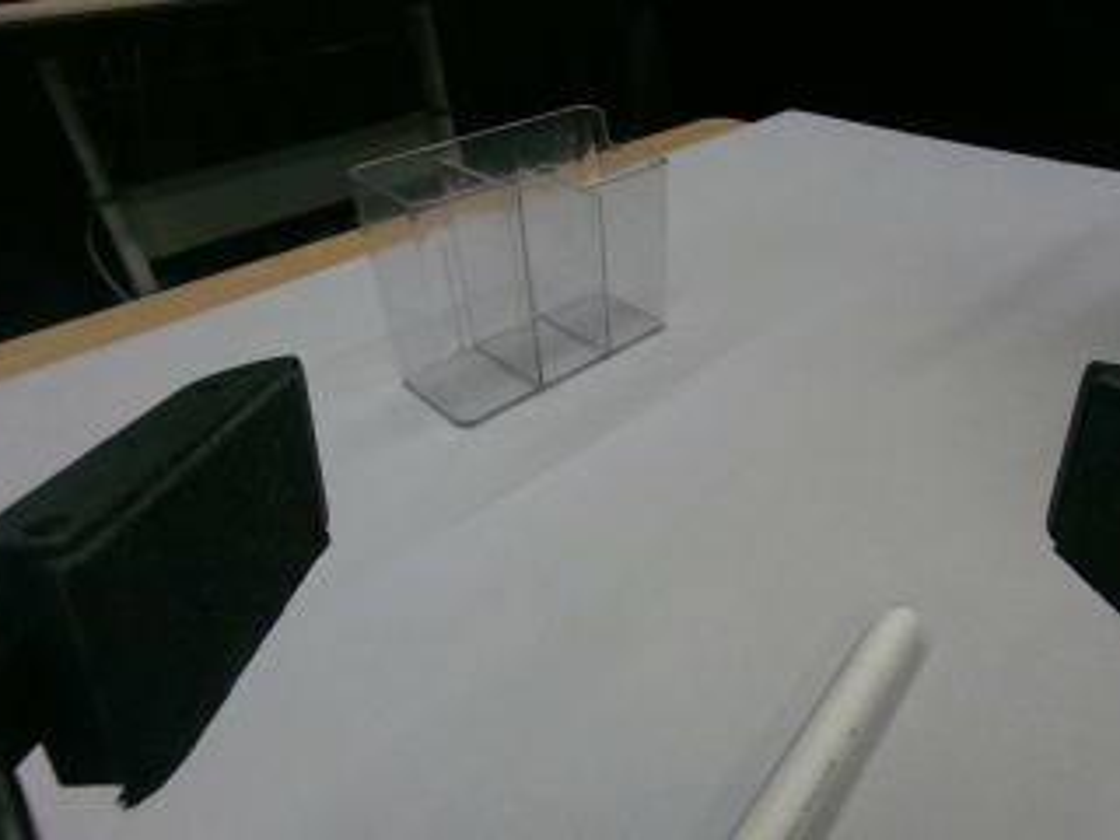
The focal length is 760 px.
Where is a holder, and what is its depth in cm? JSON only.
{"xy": [509, 215], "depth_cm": 30.0}
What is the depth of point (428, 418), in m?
0.344
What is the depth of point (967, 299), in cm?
40.7
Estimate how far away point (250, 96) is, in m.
1.606
